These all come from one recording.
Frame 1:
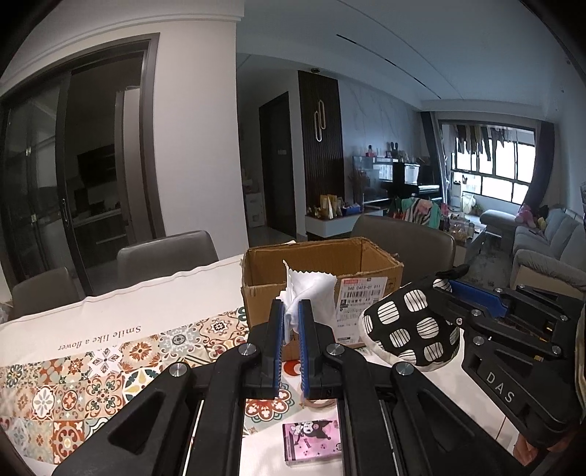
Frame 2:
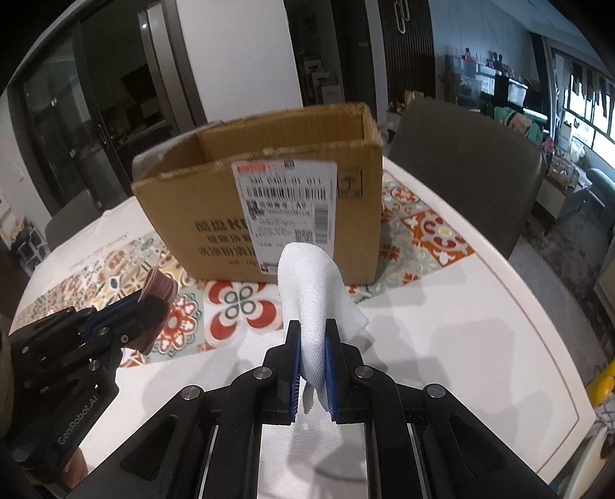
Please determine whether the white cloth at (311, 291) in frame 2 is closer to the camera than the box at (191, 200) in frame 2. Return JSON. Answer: {"result": true}
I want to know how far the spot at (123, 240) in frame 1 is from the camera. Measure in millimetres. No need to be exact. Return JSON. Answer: {"result_mm": 2547}
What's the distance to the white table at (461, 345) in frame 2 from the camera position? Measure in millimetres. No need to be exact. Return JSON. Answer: {"result_mm": 175}
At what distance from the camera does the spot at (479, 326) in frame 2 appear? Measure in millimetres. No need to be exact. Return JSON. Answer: {"result_mm": 182}
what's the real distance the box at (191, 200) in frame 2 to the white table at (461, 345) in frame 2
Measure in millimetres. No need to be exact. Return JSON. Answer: {"result_mm": 267}
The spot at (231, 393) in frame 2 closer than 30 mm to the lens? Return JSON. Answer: {"result": false}
